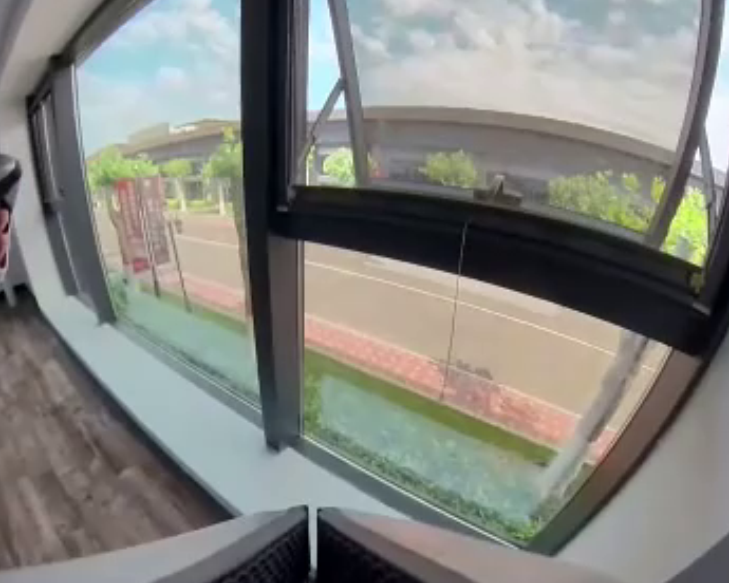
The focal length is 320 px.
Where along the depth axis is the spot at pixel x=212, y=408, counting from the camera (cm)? 113.5
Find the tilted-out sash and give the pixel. x=518, y=125
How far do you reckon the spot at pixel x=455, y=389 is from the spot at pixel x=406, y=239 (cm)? 37.7
